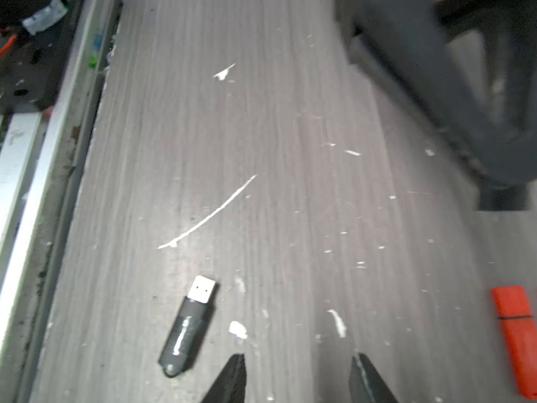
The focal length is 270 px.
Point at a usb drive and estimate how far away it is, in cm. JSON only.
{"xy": [182, 344], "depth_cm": 15.3}
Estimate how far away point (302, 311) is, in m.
0.166
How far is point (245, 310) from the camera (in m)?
0.166
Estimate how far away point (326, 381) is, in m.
0.153
